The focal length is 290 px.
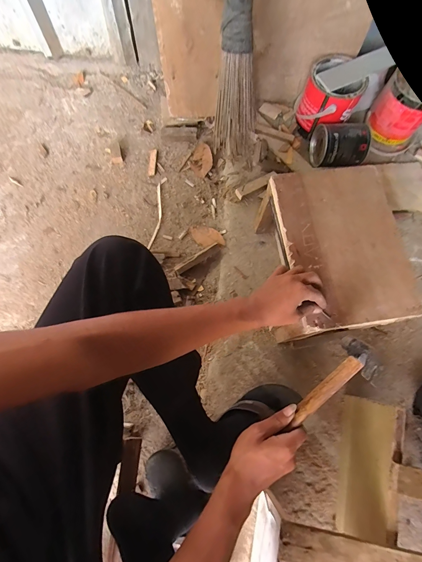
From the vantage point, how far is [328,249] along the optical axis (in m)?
0.54

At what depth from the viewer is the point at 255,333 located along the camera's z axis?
0.70m

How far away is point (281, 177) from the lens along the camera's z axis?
587 mm

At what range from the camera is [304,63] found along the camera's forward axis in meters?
0.82

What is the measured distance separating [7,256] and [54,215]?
6.52 inches

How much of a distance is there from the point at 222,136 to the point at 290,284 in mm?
587

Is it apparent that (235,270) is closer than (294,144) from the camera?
Yes

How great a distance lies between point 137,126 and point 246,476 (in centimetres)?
96.5

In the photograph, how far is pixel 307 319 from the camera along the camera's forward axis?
1.621ft

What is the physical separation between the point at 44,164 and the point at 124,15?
1.668 ft

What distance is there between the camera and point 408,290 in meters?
0.52

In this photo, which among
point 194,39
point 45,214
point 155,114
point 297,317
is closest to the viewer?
point 297,317

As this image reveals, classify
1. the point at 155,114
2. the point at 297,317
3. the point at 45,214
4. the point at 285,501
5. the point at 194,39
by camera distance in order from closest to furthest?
1. the point at 297,317
2. the point at 285,501
3. the point at 194,39
4. the point at 45,214
5. the point at 155,114

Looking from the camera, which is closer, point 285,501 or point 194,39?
point 285,501

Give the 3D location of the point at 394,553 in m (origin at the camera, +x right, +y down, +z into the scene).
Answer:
(0.283, 0.421, 0.444)

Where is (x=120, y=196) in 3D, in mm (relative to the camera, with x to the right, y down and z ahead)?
(-267, -249, 847)

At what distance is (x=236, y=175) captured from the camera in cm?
83.6

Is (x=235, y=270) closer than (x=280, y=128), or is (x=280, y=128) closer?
(x=235, y=270)

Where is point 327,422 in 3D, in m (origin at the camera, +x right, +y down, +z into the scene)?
(0.260, 0.317, 0.641)

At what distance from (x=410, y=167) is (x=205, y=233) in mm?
634

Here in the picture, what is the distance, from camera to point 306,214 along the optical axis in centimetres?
56.4

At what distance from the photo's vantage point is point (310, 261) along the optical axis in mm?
531

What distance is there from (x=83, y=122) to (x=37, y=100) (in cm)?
20.7
